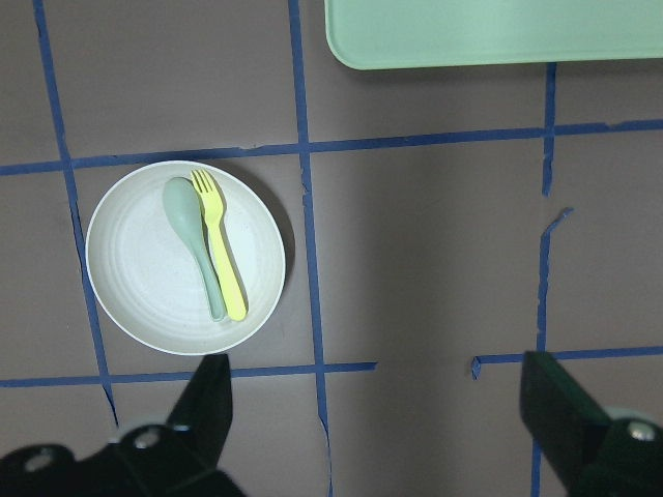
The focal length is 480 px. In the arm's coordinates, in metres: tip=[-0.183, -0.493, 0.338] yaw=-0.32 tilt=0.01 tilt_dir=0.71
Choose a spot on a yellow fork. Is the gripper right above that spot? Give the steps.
Yellow fork: pixel (203, 183)
Where the gripper would land: (357, 218)
Offset right in the image ≈ -0.151 m
Offset up in the image ≈ 0.039 m
Image right, in the arm's axes = (cos(yaw), sin(yaw)) = (cos(-0.32), sin(-0.32)) = (0.949, -0.315)
Image up, in the arm's axes = (-sin(yaw), cos(yaw)) = (0.315, 0.949)
Move = offset right × image right + offset up × image up = -0.151 × (0.949, -0.315) + 0.039 × (0.315, 0.949) = (-0.131, 0.085) m
New position = tip + move = (-0.183, -0.493) + (-0.131, 0.085) = (-0.314, -0.408) m
Length of the move = √((-0.131)² + 0.085²) = 0.156 m
Lined up (within 0.02 m)? 0.156 ≥ 0.02, so no
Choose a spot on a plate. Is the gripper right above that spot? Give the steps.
Plate: pixel (146, 279)
Where the gripper would land: (357, 218)
Offset right in the image ≈ -0.224 m
Offset up in the image ≈ -0.061 m
Image right, in the arm's axes = (cos(yaw), sin(yaw)) = (cos(-0.32), sin(-0.32)) = (0.949, -0.315)
Image up, in the arm's axes = (-sin(yaw), cos(yaw)) = (0.315, 0.949)
Move = offset right × image right + offset up × image up = -0.224 × (0.949, -0.315) + (-0.061) × (0.315, 0.949) = (-0.232, 0.013) m
New position = tip + move = (-0.183, -0.493) + (-0.232, 0.013) = (-0.415, -0.480) m
Length of the move = √((-0.232)² + 0.013²) = 0.232 m
Lined up (within 0.02 m)? 0.232 ≥ 0.02, so no
